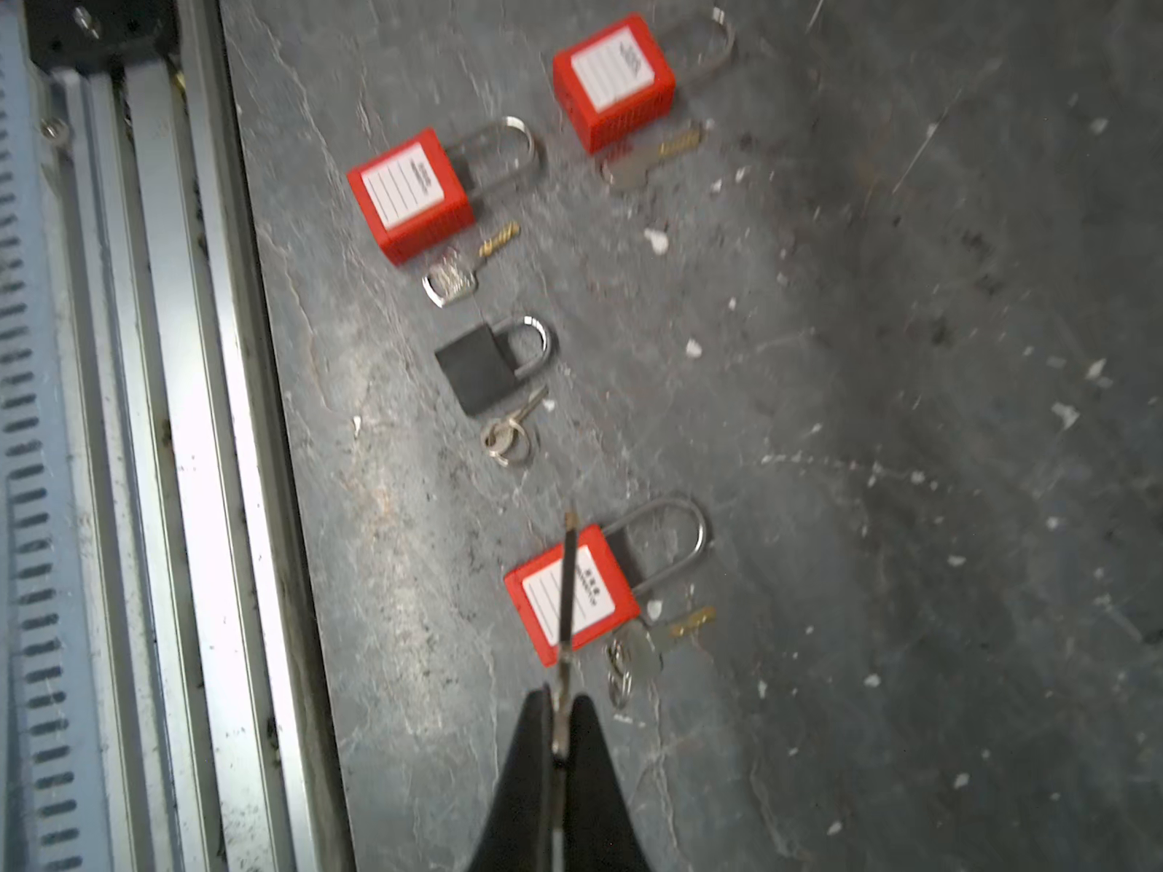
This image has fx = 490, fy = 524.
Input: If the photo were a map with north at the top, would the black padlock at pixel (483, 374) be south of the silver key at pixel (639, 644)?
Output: No
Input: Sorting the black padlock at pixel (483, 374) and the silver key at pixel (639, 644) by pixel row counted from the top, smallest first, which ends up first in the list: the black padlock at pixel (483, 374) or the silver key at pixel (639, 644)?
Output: The black padlock
